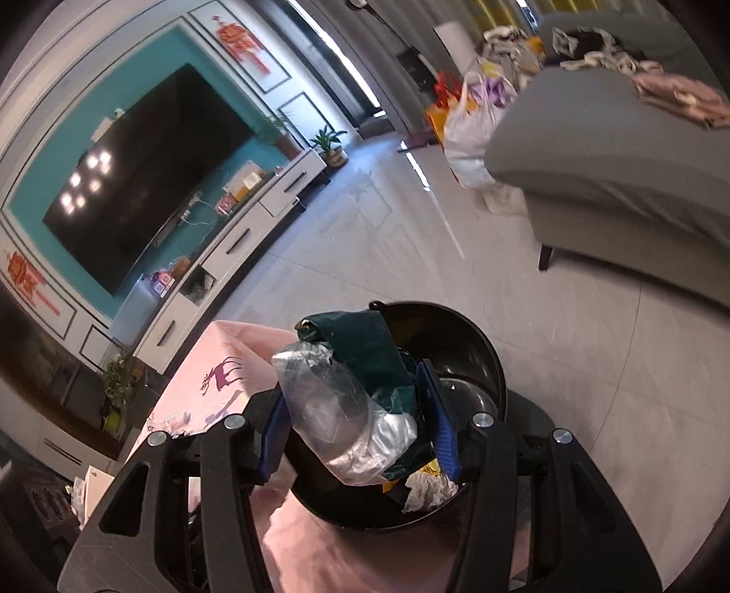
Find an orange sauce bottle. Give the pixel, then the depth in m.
I don't see the orange sauce bottle anywhere in the frame.

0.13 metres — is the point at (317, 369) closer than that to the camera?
Yes

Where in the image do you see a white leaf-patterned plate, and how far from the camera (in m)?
I can't answer that: there isn't a white leaf-patterned plate in the photo.

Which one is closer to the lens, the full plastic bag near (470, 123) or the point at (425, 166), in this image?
The full plastic bag near (470, 123)

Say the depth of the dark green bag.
Roughly 0.099 metres

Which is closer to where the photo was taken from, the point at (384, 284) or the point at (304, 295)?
The point at (384, 284)

